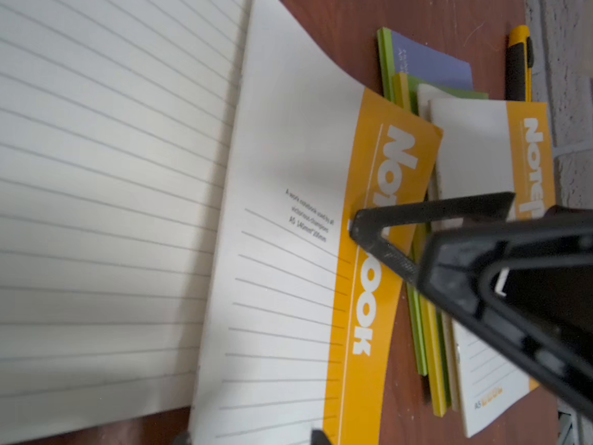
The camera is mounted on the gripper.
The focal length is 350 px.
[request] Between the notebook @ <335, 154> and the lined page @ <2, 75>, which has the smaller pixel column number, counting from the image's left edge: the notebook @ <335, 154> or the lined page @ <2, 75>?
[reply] The lined page.
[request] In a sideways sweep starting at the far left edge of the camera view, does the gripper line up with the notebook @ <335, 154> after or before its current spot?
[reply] After.
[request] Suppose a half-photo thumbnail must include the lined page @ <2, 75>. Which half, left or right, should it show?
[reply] Left.
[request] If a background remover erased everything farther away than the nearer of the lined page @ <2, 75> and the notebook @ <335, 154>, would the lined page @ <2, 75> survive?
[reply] Yes.
